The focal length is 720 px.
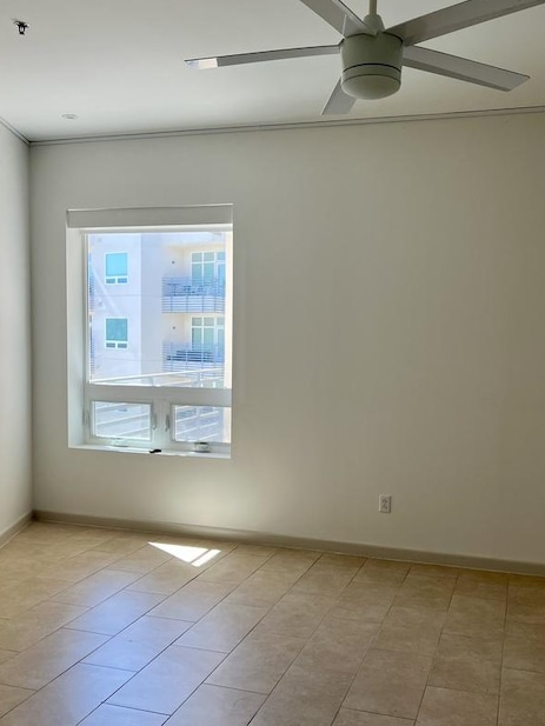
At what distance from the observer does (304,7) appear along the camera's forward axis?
313 cm

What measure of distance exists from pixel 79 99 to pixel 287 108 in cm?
124

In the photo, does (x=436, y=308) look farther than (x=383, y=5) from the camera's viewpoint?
Yes

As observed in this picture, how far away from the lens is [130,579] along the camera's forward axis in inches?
165

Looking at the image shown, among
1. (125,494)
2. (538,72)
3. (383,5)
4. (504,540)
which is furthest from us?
(125,494)

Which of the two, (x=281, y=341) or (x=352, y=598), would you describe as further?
(x=281, y=341)

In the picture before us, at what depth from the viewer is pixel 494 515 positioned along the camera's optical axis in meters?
4.42

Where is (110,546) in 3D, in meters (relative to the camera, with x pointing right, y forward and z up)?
(-1.09, 4.82, -1.23)

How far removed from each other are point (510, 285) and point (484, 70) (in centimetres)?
204

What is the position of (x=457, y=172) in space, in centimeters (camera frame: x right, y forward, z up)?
(114, 446, 117)

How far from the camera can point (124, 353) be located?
17.7ft

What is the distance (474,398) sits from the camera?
4449mm

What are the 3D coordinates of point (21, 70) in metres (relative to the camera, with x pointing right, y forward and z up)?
(-1.34, 3.97, 1.56)

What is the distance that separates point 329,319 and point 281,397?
24.0 inches

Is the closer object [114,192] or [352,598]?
[352,598]

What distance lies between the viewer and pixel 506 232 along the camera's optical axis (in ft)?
14.4

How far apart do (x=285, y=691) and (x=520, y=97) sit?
337cm

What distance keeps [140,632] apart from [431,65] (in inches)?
109

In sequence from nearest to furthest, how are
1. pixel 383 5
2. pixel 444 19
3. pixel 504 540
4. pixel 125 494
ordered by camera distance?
pixel 444 19, pixel 383 5, pixel 504 540, pixel 125 494

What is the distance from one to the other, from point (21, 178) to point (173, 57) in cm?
195

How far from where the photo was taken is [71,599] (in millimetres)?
3888

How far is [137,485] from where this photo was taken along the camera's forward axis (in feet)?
17.1

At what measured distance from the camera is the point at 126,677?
3.01 m
